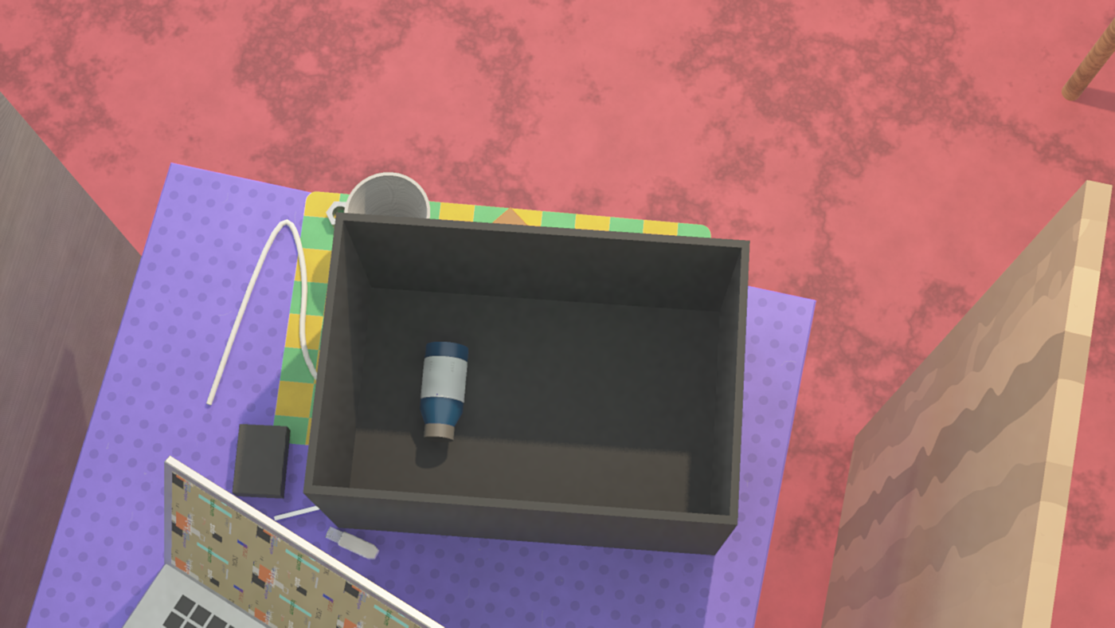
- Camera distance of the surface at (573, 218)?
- Its depth is about 5.5 ft.
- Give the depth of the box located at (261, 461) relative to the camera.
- Around 5.2 ft.
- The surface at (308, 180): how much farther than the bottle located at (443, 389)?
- It's 2.5 ft farther away.
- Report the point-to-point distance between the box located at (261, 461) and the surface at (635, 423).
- 1.2 ft
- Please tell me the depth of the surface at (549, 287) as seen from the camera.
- Depth: 5.3 ft.
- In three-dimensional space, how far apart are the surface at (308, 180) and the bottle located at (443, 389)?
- About 2.8 ft, straight-line.
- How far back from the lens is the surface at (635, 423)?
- The surface at (635, 423) sits about 5.3 ft away.
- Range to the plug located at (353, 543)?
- Somewhere near 5.2 ft.
